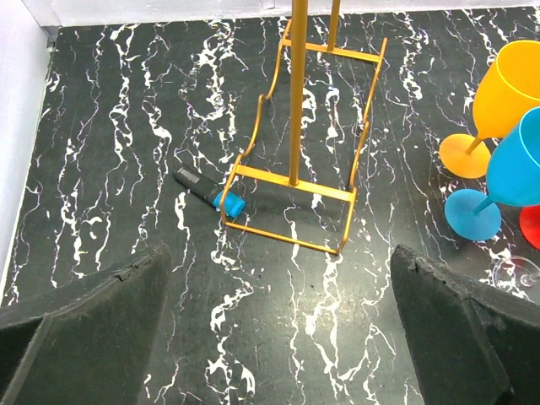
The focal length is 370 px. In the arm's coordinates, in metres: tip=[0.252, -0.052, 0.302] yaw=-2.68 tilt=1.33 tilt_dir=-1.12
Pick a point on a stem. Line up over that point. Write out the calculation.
Stem: pixel (477, 139)
Where the gripper would land: (273, 334)
Gap right in the image ≈ 0.266 m
Gap up in the image ≈ 0.238 m
Image right, in the arm's axes = (cos(yaw), sin(yaw)) = (cos(-2.68), sin(-2.68)) = (-0.895, -0.445)
Image up, in the arm's axes = (-sin(yaw), cos(yaw)) = (0.445, -0.895)
Move = gap right × image right + gap up × image up = 0.266 × (-0.895, -0.445) + 0.238 × (0.445, -0.895) = (-0.132, -0.331) m
Goal = tip + move = (0.252, -0.052) + (-0.132, -0.331) = (0.120, -0.383) m
Length of the move = √((-0.132)² + (-0.331)²) = 0.356 m
Lined up already (within 0.02 m)? 0.356 ≥ 0.02, so no
